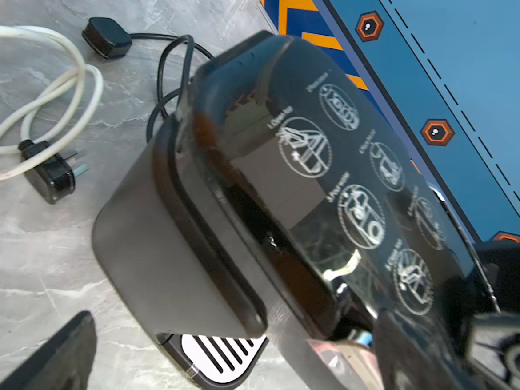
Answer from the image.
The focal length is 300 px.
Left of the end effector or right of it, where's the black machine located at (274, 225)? right
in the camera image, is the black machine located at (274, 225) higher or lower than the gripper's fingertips higher
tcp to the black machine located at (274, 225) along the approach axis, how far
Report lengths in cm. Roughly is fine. 2
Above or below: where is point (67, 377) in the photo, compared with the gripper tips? below
